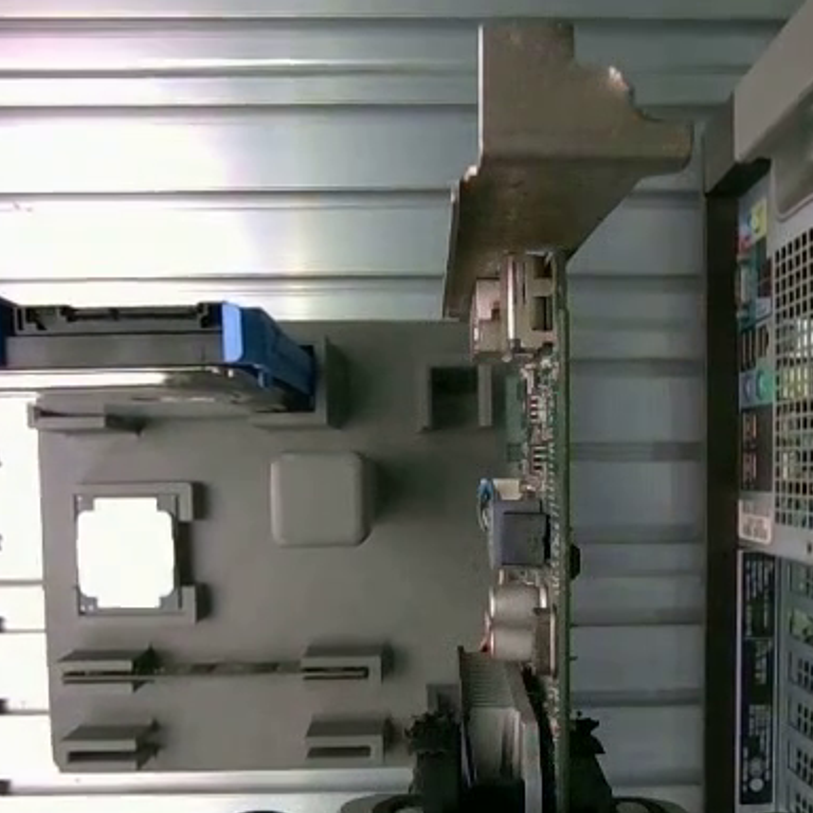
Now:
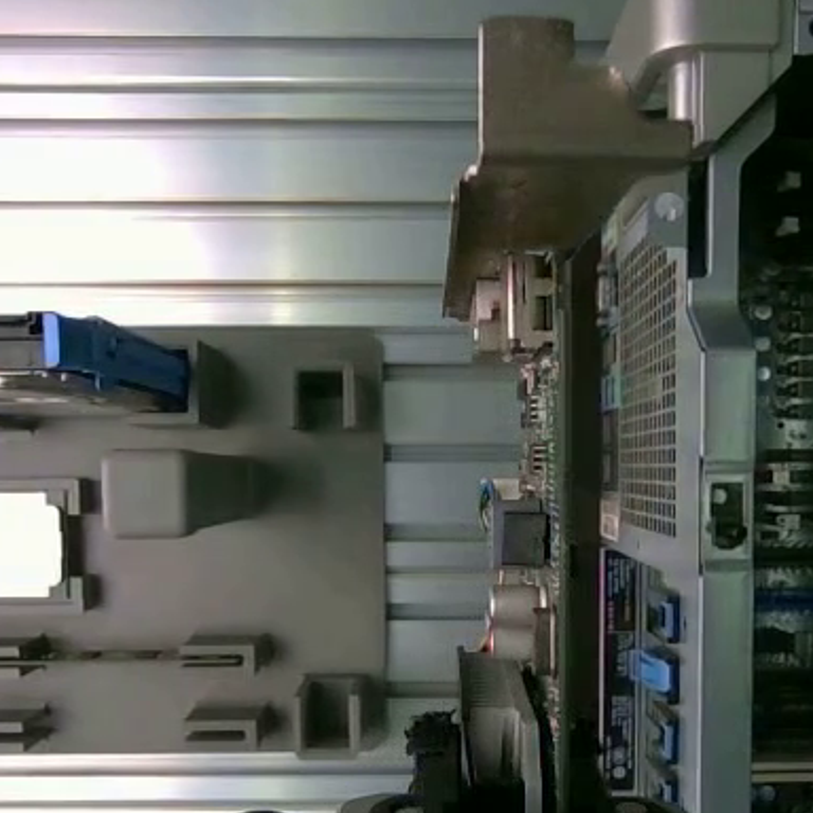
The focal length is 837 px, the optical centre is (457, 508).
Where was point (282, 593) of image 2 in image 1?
[402, 601]
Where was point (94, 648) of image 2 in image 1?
[206, 661]
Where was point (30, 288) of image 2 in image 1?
[134, 283]
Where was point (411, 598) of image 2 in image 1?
hidden
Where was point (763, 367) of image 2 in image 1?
out of view
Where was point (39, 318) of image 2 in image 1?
[213, 309]
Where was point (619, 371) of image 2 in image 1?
[771, 365]
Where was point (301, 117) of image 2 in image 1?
[419, 101]
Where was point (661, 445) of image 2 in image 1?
out of view
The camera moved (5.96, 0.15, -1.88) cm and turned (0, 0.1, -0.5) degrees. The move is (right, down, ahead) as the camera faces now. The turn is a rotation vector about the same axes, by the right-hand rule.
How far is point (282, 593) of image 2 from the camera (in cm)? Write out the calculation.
Same point in image 1: (402, 601)
Lens distortion: small
With the camera's turn undone = (402, 601) rotated by (0, -0.1, 0.5) degrees = (400, 601)
Shift in x = 400 − 282 = 118 px
Pixels from centre = 400 − 457 = -57 px
Depth = (focal length × move right − pixels from centre × move ahead) / shift = (837 × 5.96 − (-57) × (-1.88)) / 118 = (4988.52 − 107.16) / 118 = 4881.36 / 118 = 41.4 cm
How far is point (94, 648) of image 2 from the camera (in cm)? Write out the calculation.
Same point in image 1: (206, 661)
Lens distortion: small
With the camera's turn undone = (206, 661) rotated by (0, -0.1, 0.5) degrees = (203, 659)
Shift in x = 203 − 94 = 109 px
Pixels from centre = 203 − 457 = -254 px
Depth = (focal length × move right − pixels from centre × move ahead) / shift = (837 × 5.96 − (-254) × (-1.88)) / 109 = (4988.52 − 477.52) / 109 = 4511 / 109 = 41.4 cm
